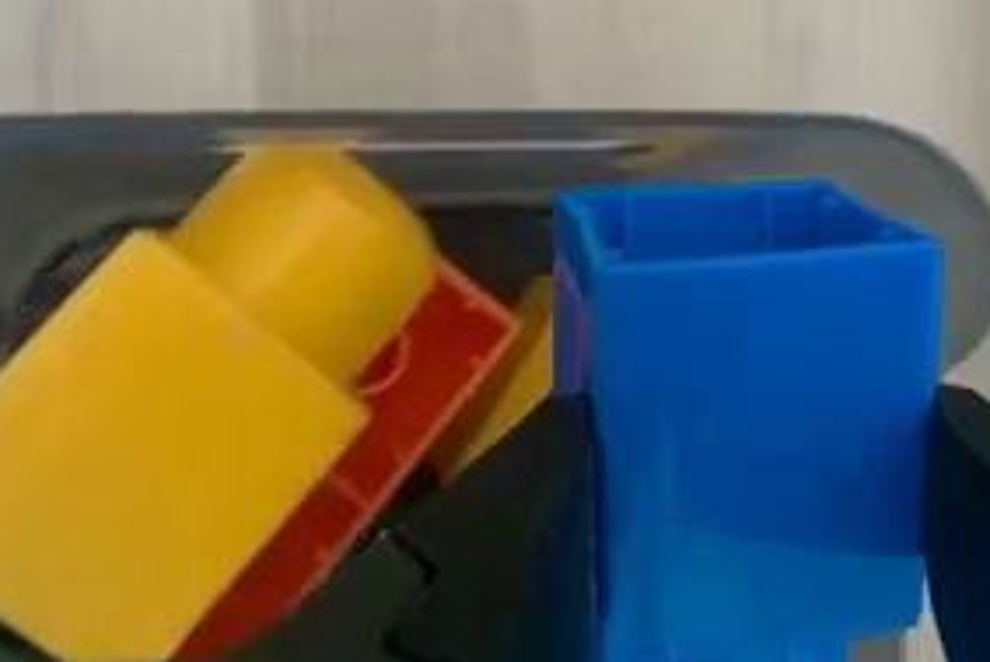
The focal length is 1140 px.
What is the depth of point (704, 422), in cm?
9.4
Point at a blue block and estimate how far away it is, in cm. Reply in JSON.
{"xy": [750, 394], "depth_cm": 9.5}
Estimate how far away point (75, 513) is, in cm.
11.0
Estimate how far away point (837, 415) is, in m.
0.096
